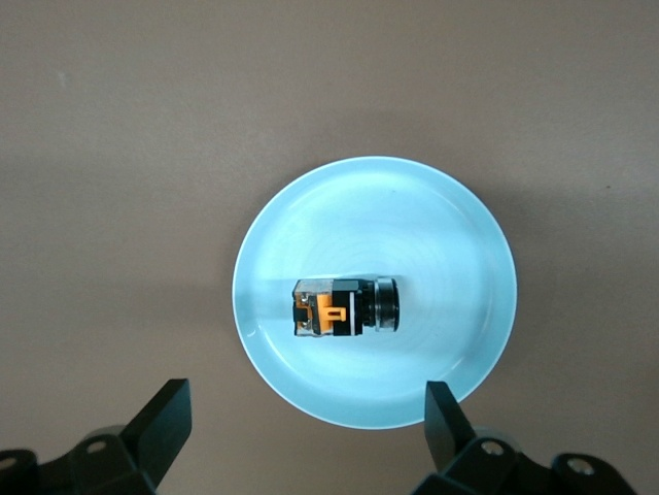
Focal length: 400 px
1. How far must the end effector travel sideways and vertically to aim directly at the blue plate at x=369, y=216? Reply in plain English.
Lining up the fingers on the blue plate at x=369, y=216 means moving them 34 mm to the right and 77 mm up.
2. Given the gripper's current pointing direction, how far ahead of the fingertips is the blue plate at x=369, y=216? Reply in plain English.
To be level with the blue plate at x=369, y=216, the gripper must still advance 107 mm.
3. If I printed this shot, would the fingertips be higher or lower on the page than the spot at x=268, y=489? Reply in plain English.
The fingertips are higher in the shot.
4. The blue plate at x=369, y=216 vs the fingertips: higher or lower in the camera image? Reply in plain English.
The blue plate at x=369, y=216 is higher in the camera image.
